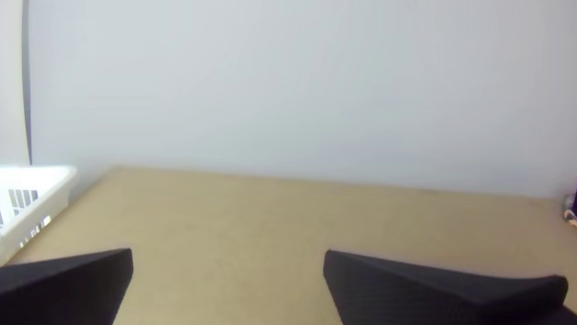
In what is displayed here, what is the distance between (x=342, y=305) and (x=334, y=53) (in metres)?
0.673

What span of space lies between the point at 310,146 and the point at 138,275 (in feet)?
1.812

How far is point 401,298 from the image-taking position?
69 mm

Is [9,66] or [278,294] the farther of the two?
[9,66]

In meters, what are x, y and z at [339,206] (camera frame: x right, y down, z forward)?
(0.074, 0.062, 0.465)

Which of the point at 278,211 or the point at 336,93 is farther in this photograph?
the point at 336,93

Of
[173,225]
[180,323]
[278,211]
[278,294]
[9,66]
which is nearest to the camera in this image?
[180,323]

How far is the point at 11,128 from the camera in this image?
2.321ft

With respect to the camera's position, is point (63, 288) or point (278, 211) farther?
point (278, 211)

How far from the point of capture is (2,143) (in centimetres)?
71.9

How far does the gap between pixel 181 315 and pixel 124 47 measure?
0.663 meters

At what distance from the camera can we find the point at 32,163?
0.745 metres

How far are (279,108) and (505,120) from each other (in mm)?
632

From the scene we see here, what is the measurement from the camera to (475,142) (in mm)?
779

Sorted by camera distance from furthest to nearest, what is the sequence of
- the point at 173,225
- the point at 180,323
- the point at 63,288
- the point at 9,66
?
the point at 9,66 > the point at 173,225 > the point at 180,323 > the point at 63,288

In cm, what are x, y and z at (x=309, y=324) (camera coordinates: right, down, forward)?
(2.2, 13.1, 24.6)

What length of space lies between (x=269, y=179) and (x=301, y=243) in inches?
7.40

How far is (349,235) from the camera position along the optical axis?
15.45 inches

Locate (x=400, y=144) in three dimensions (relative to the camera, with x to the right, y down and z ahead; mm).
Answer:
(278, -44, 774)

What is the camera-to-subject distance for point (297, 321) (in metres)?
0.247

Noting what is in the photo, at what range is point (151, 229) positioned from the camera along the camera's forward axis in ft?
1.128

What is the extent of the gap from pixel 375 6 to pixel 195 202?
1.888 ft

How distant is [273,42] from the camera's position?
0.687m
